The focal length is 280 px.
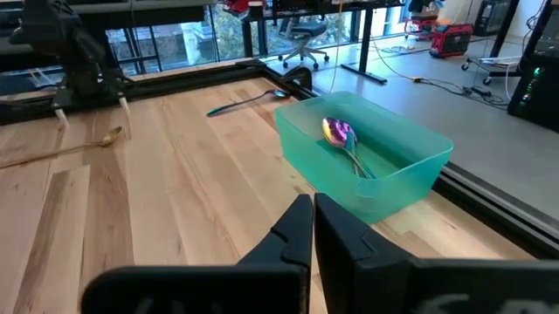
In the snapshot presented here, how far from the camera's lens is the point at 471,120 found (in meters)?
2.32

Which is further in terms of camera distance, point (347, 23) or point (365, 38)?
point (347, 23)

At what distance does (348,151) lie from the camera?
39.2 cm

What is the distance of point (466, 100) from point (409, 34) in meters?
2.19

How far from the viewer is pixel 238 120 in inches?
19.55

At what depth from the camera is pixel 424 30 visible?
4271 mm

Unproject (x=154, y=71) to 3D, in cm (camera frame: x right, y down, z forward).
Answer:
(-152.8, -101.8, 331.0)

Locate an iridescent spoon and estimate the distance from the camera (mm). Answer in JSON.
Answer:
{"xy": [342, 139], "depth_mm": 400}

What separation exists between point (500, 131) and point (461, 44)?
2.10 metres

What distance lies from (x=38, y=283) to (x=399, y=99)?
2.87 m

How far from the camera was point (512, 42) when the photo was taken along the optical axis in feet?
10.64

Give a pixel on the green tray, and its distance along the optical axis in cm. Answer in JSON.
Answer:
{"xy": [410, 174], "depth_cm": 26.6}

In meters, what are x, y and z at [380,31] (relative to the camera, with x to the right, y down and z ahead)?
(1.438, -1.899, 4.254)

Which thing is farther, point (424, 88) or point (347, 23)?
point (347, 23)

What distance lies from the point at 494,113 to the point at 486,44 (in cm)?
206.9

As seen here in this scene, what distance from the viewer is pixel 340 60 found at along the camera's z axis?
3.77 m

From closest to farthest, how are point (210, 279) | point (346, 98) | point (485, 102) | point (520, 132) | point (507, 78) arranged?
1. point (210, 279)
2. point (346, 98)
3. point (520, 132)
4. point (485, 102)
5. point (507, 78)

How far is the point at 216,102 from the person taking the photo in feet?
1.86

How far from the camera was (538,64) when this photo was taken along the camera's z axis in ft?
7.25
